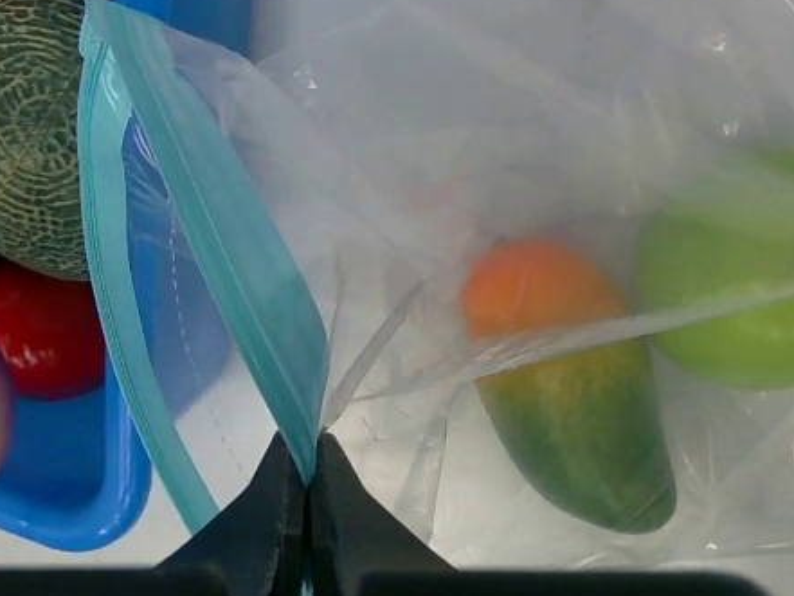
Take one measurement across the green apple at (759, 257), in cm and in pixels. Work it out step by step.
Real size ≈ 9.0 cm
Opposite edges: (759, 152), (759, 389)
Size in pixels = 389 - 152 = 237 px
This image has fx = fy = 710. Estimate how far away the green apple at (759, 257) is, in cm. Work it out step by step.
Distance = focal length · real size / size in pixels = 710 · 9.0 / 237 = 27.0 cm
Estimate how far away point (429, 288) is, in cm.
29.4
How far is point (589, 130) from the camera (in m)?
0.280
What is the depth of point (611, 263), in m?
0.273
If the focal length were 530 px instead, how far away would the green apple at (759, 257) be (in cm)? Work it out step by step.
Distance = focal length · real size / size in pixels = 530 · 9.0 / 237 = 20.1 cm
